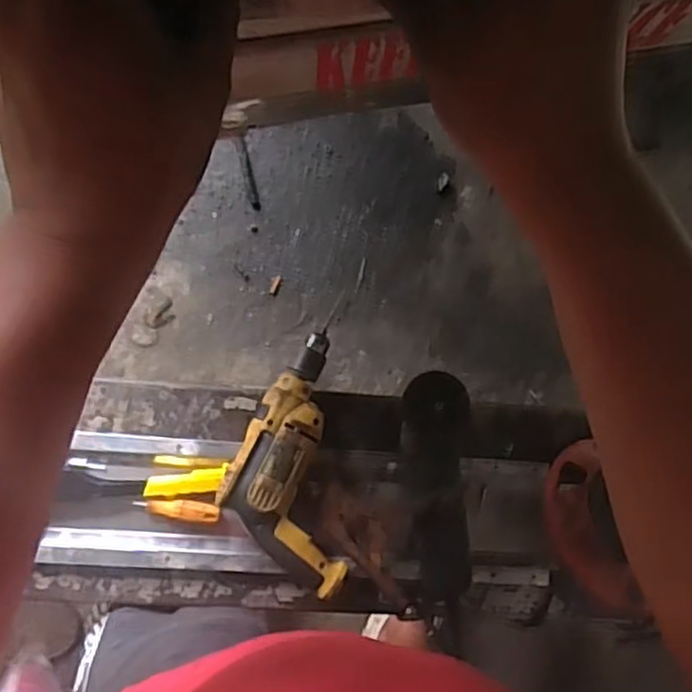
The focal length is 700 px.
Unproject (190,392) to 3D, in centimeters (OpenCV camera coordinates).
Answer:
(-19.2, 5.8, 86.5)

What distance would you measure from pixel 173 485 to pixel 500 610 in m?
0.434

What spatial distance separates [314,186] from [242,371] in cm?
39.0

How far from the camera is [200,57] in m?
0.283

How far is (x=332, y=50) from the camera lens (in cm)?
44.4

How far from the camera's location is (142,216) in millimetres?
280

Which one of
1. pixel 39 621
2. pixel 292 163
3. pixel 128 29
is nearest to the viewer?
pixel 128 29

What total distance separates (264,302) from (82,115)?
1105 mm

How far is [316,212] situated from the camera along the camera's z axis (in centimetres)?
138.2

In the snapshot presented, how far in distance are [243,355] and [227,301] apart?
109mm

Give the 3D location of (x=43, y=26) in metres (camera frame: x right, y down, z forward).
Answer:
(-0.105, -0.111, 0.243)

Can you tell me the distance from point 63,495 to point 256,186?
750 millimetres

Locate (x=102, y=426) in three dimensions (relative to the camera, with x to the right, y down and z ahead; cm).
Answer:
(-29.5, 9.7, 85.0)

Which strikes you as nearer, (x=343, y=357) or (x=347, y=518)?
(x=347, y=518)

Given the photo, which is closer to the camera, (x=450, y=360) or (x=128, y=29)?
(x=128, y=29)

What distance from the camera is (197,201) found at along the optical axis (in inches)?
53.50

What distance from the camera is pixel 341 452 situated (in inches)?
34.22

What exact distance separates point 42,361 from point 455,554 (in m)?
0.646

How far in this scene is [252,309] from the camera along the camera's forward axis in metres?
1.358

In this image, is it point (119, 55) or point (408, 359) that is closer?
point (119, 55)

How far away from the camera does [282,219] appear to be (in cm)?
137.5

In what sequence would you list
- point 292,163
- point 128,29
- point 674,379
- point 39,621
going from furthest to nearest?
point 292,163
point 39,621
point 674,379
point 128,29

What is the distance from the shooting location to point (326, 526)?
0.848m
